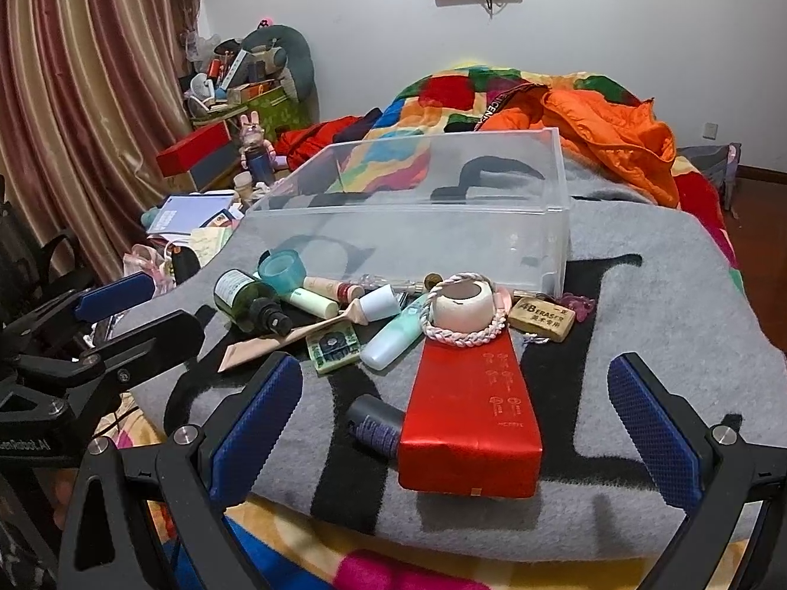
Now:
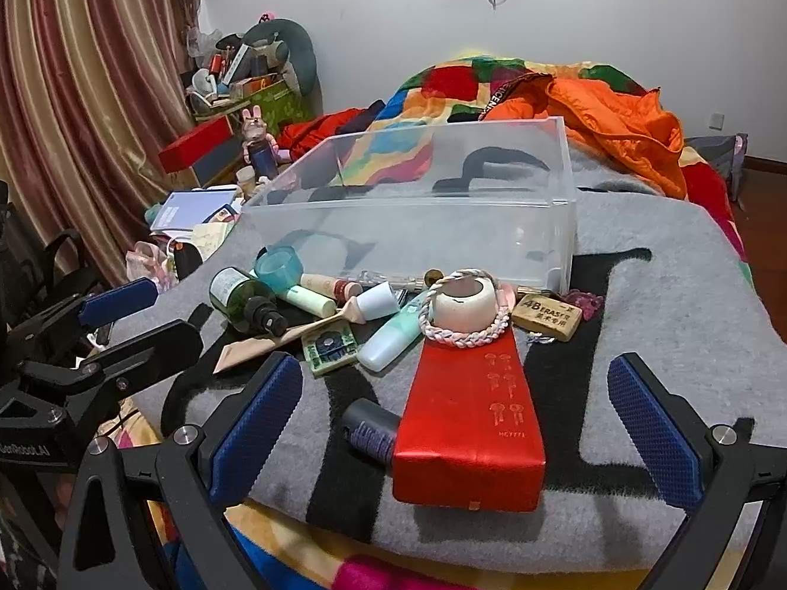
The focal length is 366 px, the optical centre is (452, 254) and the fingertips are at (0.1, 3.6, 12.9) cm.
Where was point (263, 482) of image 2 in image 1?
[267, 478]
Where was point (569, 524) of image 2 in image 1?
[565, 514]
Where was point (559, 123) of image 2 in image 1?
[554, 134]
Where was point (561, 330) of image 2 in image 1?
[556, 331]
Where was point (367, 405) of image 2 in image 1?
[371, 400]
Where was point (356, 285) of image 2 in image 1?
[358, 288]
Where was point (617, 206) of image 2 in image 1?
[609, 214]
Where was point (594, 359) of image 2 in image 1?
[587, 359]
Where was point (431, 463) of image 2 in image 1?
[436, 450]
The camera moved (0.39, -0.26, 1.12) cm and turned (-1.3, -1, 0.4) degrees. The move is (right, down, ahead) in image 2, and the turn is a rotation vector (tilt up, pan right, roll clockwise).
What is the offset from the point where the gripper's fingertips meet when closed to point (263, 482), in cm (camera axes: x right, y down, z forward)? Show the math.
Match in image 1: (267, 478)
Lens distortion: too large to triangulate
Depth ≈ 15.4 cm
Right of the camera ≈ -10.5 cm
Down from the camera ≈ 12.7 cm
Offset = (right, down, depth) - fingertips = (-10.5, 12.7, 15.4) - (0.1, 3.6, 12.9) = (-10.6, 9.1, 2.5) cm
Between the fingers? no
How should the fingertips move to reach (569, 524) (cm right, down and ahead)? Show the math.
Match in image 1: (565, 514)
Lens distortion: too large to triangulate
Depth ≈ 12.6 cm
Right of the camera ≈ 5.3 cm
Down from the camera ≈ 12.2 cm
Offset = (right, down, depth) - fingertips = (5.3, 12.2, 12.6) - (0.1, 3.6, 12.9) = (5.2, 8.6, -0.3) cm
Between the fingers? no
